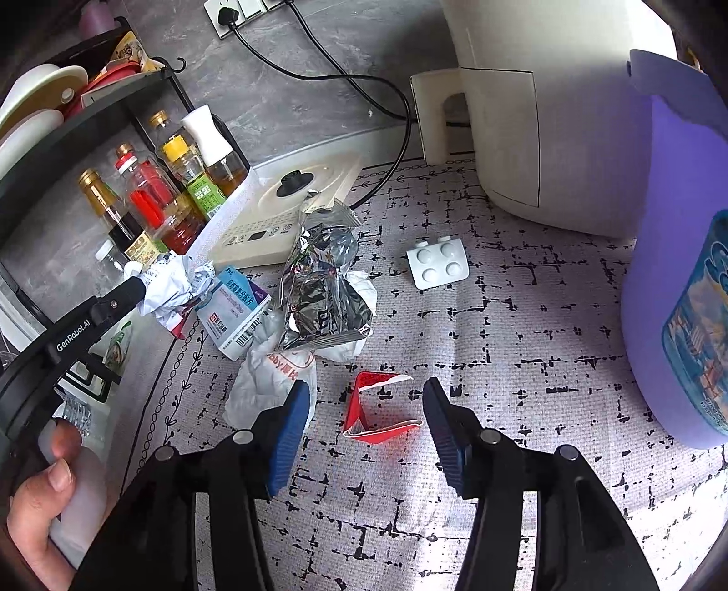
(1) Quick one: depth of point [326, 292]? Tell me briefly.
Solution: Relative to the camera, point [326, 292] sits at a depth of 17.2 cm.
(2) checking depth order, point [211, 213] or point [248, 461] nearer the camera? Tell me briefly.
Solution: Measured from the camera, the closer of point [211, 213] and point [248, 461] is point [248, 461].
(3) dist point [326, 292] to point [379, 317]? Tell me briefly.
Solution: A string stretched from point [326, 292] to point [379, 317] would measure 4.8 cm.
